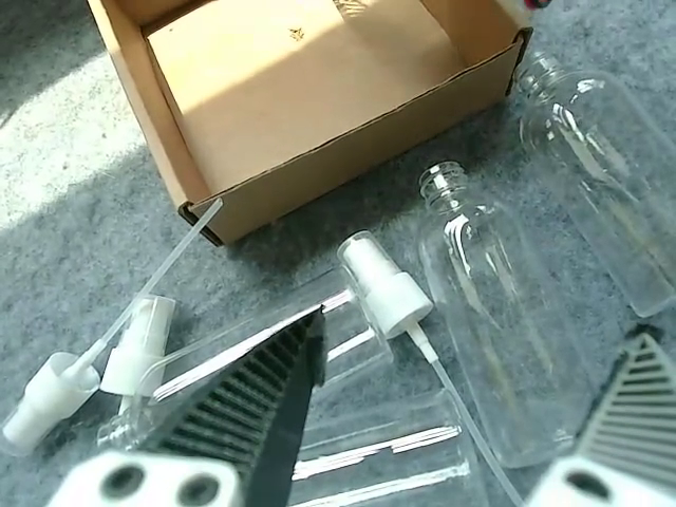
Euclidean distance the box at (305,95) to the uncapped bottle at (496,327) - 143 mm.
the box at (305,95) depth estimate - 239 mm.
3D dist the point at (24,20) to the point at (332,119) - 213 mm.
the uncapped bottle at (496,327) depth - 190 mm.
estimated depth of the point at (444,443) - 179 mm.
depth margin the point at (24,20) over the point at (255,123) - 53 mm.
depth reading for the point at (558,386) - 180 mm.
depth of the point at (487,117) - 219 mm.
